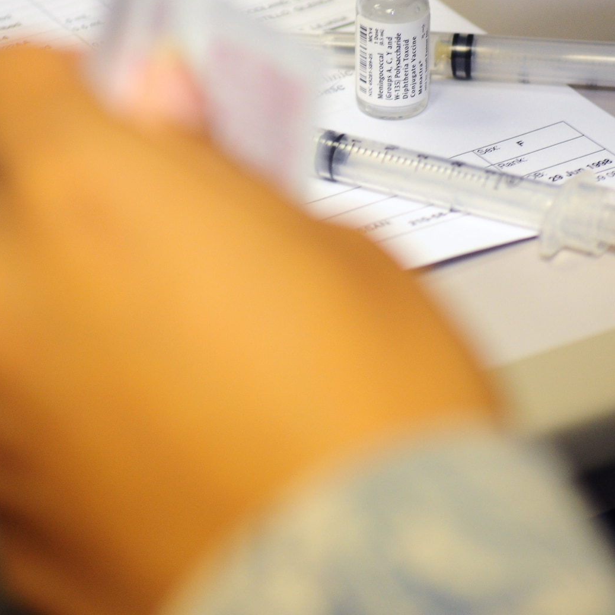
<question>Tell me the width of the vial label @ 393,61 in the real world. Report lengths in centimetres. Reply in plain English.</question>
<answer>It measures about 1.6 cm.</answer>
